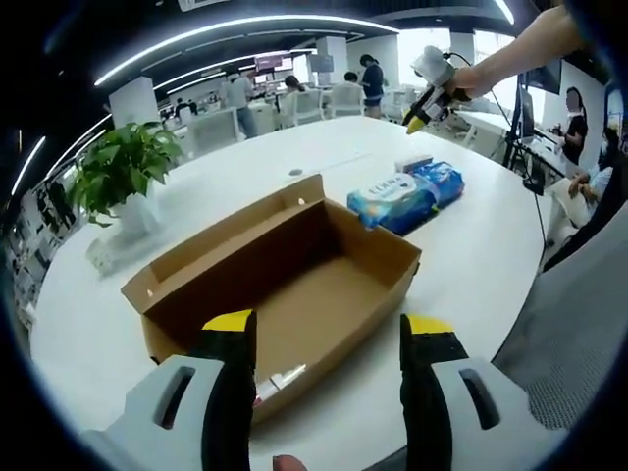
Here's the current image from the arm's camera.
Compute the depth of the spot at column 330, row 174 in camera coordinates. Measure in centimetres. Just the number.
54.5
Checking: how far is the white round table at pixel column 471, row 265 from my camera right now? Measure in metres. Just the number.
0.273
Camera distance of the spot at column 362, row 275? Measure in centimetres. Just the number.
28.7
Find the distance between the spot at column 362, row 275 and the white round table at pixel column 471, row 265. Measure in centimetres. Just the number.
18.7
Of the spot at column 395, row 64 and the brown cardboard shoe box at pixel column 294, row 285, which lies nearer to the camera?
brown cardboard shoe box at pixel column 294, row 285
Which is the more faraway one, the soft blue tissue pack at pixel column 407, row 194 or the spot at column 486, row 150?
spot at column 486, row 150
